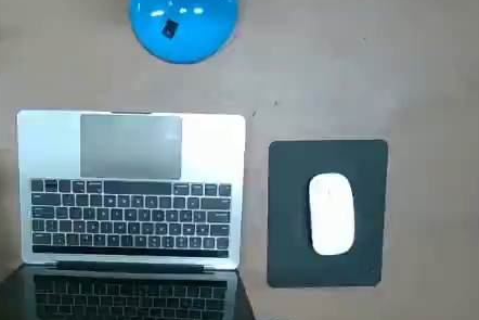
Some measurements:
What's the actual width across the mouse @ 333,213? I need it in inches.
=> Roughly 2.2 inches.
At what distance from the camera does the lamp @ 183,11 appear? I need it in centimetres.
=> Roughly 53.7 centimetres.
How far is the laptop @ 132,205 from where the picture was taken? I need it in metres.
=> Roughly 0.575 metres.
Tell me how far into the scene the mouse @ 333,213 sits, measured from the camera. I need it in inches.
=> Roughly 21.9 inches.
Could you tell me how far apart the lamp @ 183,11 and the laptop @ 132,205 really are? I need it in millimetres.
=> Roughly 262 millimetres.
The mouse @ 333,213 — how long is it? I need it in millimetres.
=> Roughly 111 millimetres.
